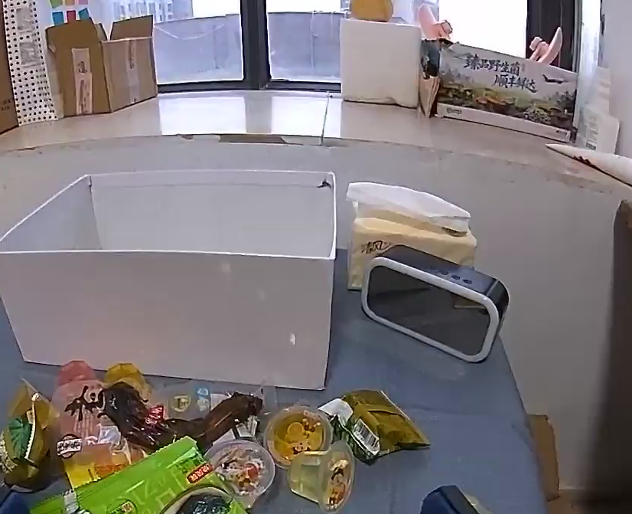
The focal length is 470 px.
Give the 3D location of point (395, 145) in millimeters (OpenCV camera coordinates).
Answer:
(112, -154, 627)

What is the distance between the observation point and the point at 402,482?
0.966ft

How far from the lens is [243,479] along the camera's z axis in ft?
0.84

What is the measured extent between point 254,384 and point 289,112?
562 millimetres

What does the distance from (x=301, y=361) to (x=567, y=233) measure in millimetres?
512

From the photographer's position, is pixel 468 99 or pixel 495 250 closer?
pixel 495 250

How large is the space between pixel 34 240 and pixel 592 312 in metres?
0.81

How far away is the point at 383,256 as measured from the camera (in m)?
0.45

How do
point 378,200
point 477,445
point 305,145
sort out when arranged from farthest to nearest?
point 305,145 > point 378,200 > point 477,445

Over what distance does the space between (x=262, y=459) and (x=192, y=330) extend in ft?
0.40

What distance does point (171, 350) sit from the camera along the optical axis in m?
0.36

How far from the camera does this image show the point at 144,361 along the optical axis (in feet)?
1.20

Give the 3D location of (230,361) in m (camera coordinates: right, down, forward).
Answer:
(-0.067, 0.083, 0.361)

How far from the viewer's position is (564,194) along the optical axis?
628 mm

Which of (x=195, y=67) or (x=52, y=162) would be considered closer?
(x=52, y=162)

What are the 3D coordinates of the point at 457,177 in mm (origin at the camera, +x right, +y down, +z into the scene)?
(200, -116, 634)

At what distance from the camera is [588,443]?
831 millimetres

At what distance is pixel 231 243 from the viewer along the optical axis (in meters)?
0.53

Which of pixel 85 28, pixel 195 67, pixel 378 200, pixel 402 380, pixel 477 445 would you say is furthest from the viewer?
pixel 195 67

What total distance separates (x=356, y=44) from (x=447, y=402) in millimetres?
774

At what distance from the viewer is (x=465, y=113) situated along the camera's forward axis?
879 millimetres

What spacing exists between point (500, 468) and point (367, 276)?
0.22 meters
